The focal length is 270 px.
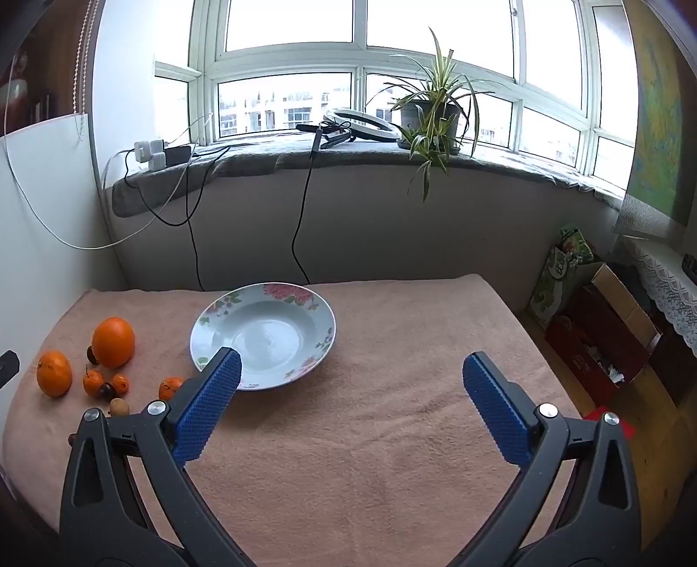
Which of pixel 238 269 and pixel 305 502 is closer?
pixel 305 502

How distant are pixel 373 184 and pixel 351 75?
0.895 meters

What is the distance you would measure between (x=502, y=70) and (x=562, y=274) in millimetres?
1218

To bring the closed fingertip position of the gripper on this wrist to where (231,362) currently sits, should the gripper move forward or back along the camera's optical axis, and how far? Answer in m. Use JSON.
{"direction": "back", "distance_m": 0.032}

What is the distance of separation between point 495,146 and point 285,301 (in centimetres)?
147.9

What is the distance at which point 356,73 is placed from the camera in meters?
0.960

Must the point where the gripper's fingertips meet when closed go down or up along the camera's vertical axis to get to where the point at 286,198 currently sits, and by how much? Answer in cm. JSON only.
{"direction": "up", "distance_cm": 18.2}

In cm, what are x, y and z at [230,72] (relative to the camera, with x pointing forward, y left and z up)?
(85.2, 53.6, 90.5)

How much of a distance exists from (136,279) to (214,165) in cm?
38.5

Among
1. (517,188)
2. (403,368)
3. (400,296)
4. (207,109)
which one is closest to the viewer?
(403,368)

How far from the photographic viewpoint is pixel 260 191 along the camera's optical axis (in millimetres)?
470

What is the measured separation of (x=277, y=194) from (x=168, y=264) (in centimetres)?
31.2

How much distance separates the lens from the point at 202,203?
0.460 meters

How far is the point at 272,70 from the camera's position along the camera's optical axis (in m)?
0.895

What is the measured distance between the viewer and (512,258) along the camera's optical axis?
634 millimetres

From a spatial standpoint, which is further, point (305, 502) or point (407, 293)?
point (407, 293)

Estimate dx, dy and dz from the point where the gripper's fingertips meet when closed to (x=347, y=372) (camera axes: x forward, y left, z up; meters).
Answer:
(0.159, 0.004, -0.072)

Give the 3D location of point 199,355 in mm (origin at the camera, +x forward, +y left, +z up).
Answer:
(260, 171, -91)

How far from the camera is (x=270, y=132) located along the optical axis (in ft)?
3.549

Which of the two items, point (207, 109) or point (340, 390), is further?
point (207, 109)

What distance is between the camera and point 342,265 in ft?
1.874

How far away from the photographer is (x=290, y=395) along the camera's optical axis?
25.8 cm

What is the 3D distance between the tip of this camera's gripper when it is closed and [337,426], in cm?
14.8

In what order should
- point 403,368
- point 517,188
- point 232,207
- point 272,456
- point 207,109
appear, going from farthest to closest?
1. point 207,109
2. point 517,188
3. point 232,207
4. point 403,368
5. point 272,456

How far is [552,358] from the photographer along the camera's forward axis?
0.576m

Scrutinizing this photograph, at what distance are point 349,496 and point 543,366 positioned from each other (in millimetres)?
282

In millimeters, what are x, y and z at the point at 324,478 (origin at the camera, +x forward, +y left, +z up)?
(181, 22, -173)
